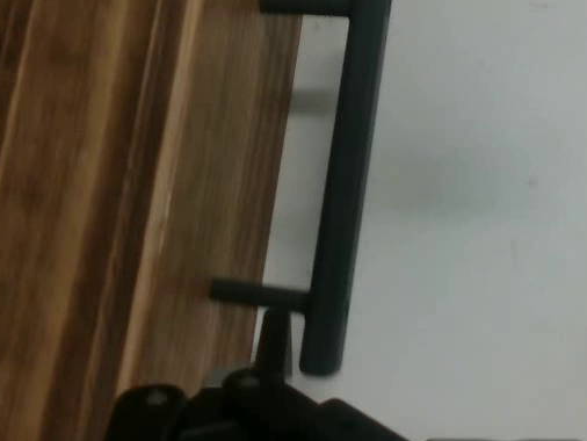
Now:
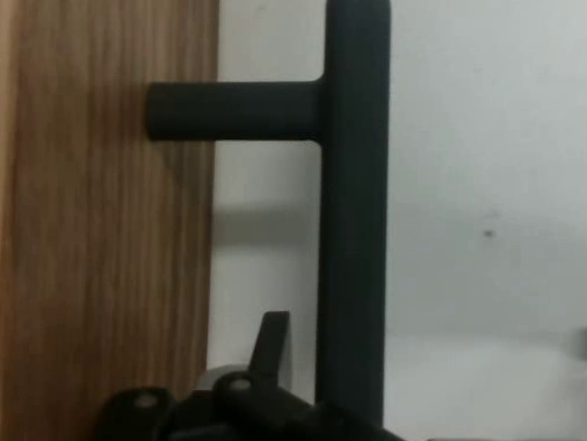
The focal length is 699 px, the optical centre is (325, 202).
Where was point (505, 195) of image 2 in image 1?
out of view
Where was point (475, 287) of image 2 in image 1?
out of view
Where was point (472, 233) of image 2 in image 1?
out of view
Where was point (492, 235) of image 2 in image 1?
out of view
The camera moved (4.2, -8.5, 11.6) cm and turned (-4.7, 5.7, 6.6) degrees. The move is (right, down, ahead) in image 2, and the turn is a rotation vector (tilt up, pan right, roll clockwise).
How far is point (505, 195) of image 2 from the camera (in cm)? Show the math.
Same point in image 1: out of view, so can't triangulate
Depth ≈ 21.5 cm
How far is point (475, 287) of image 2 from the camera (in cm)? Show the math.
Same point in image 1: out of view, so can't triangulate
Depth ≈ 21.4 cm
